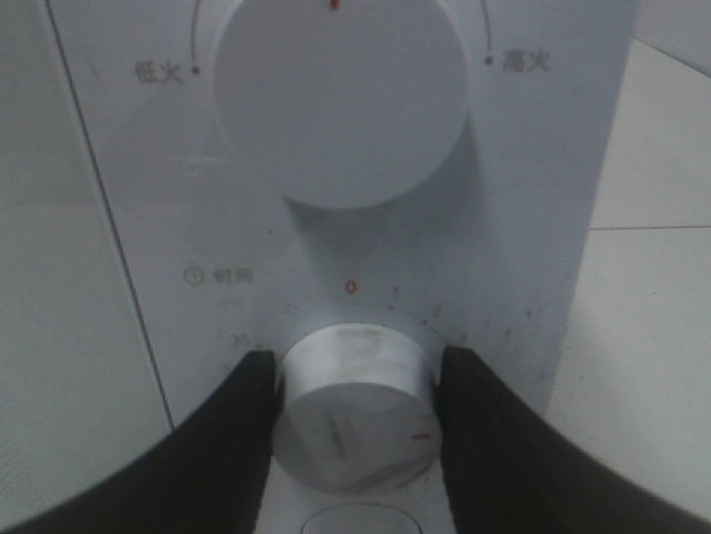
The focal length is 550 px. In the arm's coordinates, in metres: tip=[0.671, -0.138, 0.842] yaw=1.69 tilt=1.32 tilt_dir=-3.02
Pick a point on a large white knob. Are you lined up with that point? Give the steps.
Large white knob: pixel (339, 100)
Where the gripper would land, going straight down: (355, 389)
Offset right in the picture ≈ -0.003 m
Offset up in the picture ≈ -0.003 m
Picture right, in the arm's axes = (cos(yaw), sin(yaw)) = (cos(1.69), sin(1.69)) = (-0.119, 0.993)
Picture up, in the arm's axes = (-sin(yaw), cos(yaw)) = (-0.993, -0.119)
Move = offset right × picture right + offset up × picture up = -0.003 × (-0.119, 0.993) + (-0.003) × (-0.993, -0.119) = (0.003, -0.003) m
Target = tip + move = (0.671, -0.138) + (0.003, -0.003) = (0.674, -0.141) m
Distance to move = √(0.003² + (-0.003)²) = 0.004 m
Lined up (within 0.02 m)? 0.004 < 0.02, so yes
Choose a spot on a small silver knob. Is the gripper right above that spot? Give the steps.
Small silver knob: pixel (353, 413)
Where the gripper would land, going straight down: (355, 389)
Offset right in the picture ≈ 0.000 m
Offset up in the picture ≈ -0.009 m
Picture right, in the arm's axes = (cos(yaw), sin(yaw)) = (cos(1.69), sin(1.69)) = (-0.119, 0.993)
Picture up, in the arm's axes = (-sin(yaw), cos(yaw)) = (-0.993, -0.119)
Move = offset right × picture right + offset up × picture up = 0.000 × (-0.119, 0.993) + (-0.009) × (-0.993, -0.119) = (0.009, 0.001) m
Target = tip + move = (0.671, -0.138) + (0.009, 0.001) = (0.680, -0.137) m
Distance to move = √(0.009² + 0.001²) = 0.009 m
Lined up (within 0.02 m)? 0.009 < 0.02, so yes
